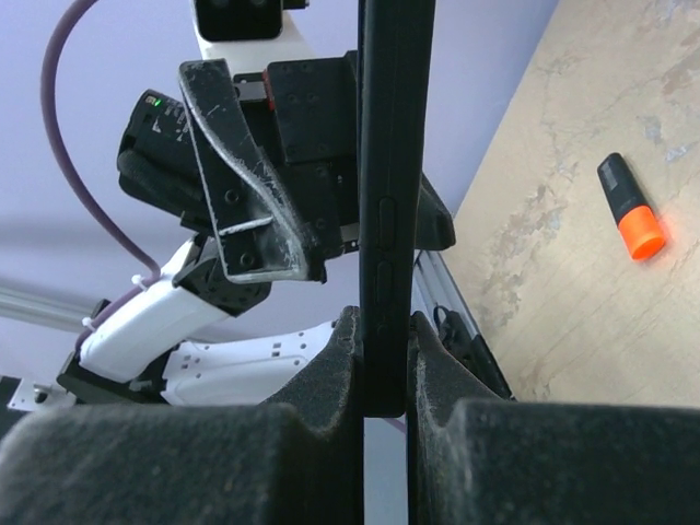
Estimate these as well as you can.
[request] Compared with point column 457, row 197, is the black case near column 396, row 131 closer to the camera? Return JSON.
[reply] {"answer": true}
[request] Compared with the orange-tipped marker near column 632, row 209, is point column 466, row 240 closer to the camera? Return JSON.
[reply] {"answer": false}
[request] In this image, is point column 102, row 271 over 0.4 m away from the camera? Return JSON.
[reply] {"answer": true}
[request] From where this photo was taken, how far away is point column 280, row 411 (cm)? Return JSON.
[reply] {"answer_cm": 3.6}
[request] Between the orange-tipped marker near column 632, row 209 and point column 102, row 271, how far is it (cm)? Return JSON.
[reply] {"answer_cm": 72.0}
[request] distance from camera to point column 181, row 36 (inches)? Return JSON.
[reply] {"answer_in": 23.7}
